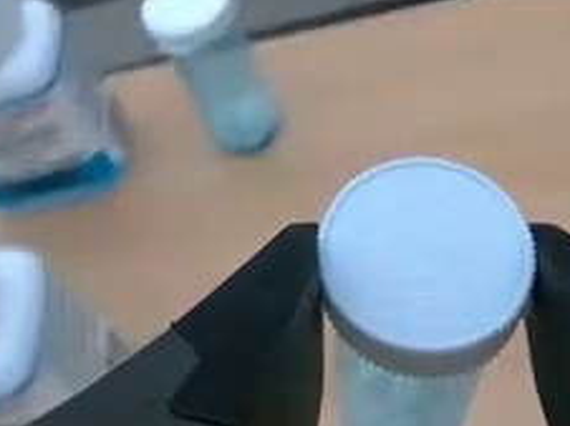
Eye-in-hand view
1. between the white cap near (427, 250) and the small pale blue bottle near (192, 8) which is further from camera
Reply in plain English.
Between the white cap near (427, 250) and the small pale blue bottle near (192, 8), the greater distance from the camera belongs to the small pale blue bottle.
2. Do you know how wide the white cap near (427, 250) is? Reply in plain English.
The width across the white cap near (427, 250) works out to 1.0in.
